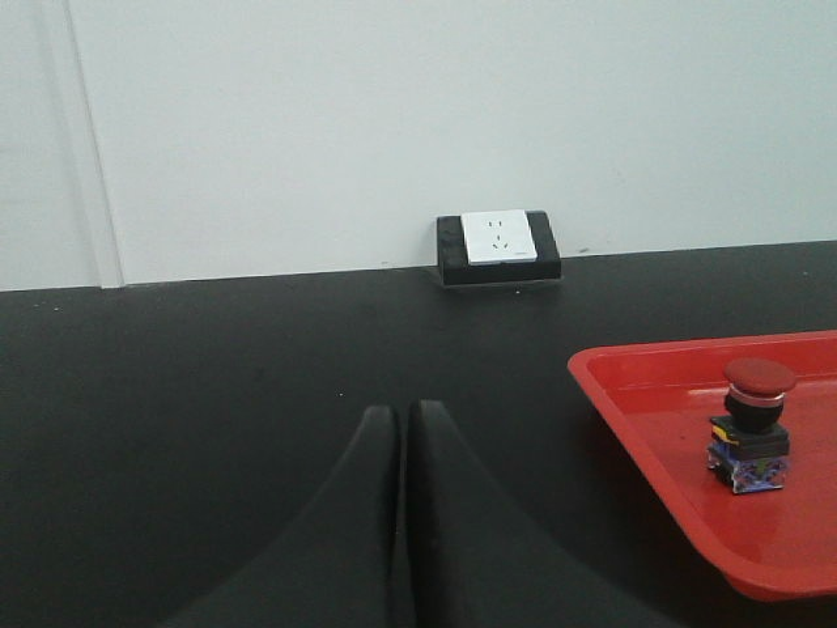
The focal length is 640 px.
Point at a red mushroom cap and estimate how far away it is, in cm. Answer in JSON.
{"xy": [765, 378], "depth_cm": 38.0}
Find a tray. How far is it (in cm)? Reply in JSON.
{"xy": [772, 542], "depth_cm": 35.6}
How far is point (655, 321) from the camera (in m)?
0.667
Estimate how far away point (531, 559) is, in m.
0.070
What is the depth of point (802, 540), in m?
0.356
